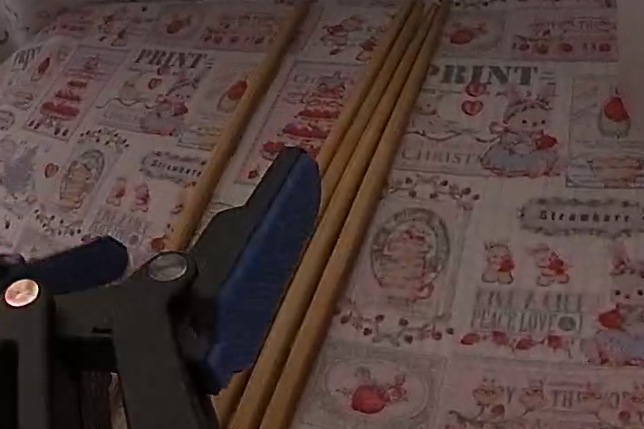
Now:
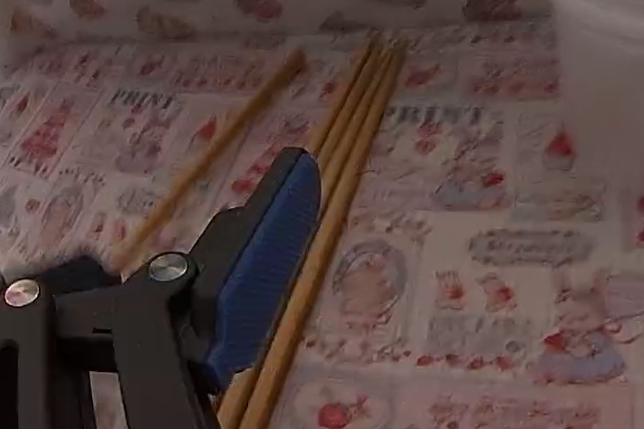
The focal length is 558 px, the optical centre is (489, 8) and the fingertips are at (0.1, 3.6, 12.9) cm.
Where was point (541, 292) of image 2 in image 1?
[595, 265]
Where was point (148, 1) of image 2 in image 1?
out of view
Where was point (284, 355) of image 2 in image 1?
[316, 331]
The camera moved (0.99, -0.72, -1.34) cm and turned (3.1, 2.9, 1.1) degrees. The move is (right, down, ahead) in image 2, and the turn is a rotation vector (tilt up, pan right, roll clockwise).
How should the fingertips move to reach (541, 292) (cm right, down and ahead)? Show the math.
Match in image 1: (595, 265)
Lens distortion: too large to triangulate
Depth ≈ 17.7 cm
Right of the camera ≈ 1.8 cm
Down from the camera ≈ 10.0 cm
From the fingertips = (right, down, depth) − fingertips = (1.8, 10.0, 17.7) − (0.1, 3.6, 12.9) = (1.7, 6.4, 4.8) cm
Between the fingers? no
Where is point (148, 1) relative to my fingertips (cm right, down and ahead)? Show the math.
Match in image 1: out of view, so can't triangulate
Depth ≈ 29.4 cm
Right of the camera ≈ -20.8 cm
Down from the camera ≈ -0.4 cm
From the fingertips = (right, down, depth) − fingertips = (-20.8, -0.4, 29.4) − (0.1, 3.6, 12.9) = (-20.9, -4.0, 16.5) cm
Between the fingers? no
